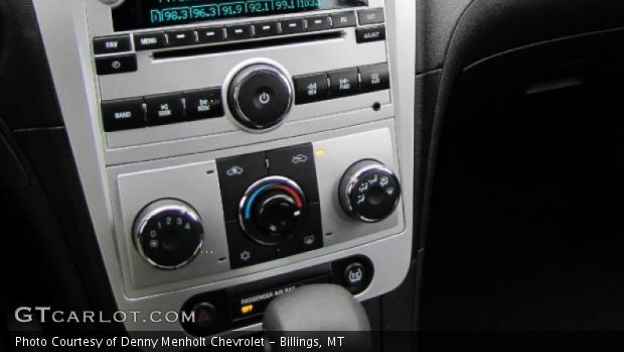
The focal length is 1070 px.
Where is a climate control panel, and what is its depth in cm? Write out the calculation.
Pixel: (258, 207)
Endpoints: (121, 233), (399, 177)
Apparent span = √((399 - 121)² + (233 - 177)²) = 284 px
Actual span ≈ 20.9 cm
Depth = focal length × actual span / apparent span = 1070 × 20.9 / 284 = 78.7 cm
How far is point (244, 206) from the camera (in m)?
0.79
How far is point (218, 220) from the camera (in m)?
0.78
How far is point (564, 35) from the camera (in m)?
1.02
